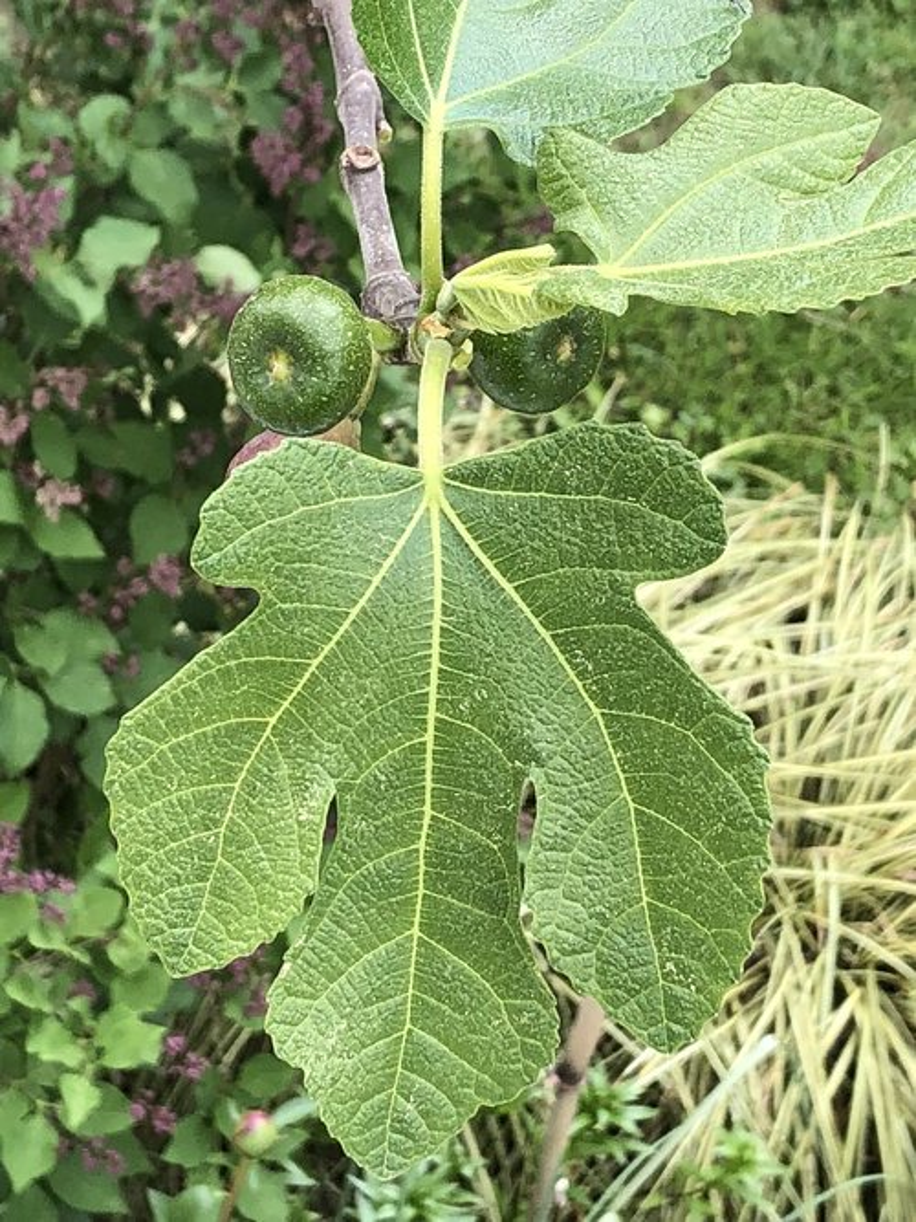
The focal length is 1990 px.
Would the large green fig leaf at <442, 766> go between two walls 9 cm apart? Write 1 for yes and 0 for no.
0
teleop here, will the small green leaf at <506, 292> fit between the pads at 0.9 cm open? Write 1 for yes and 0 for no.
0
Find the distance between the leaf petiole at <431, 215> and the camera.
52.7 cm
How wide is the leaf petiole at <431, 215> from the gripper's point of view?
0.5 cm
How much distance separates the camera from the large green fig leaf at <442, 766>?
51.2 cm
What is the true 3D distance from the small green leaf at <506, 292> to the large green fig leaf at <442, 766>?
12.2 cm
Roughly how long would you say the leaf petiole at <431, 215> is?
5.2 cm
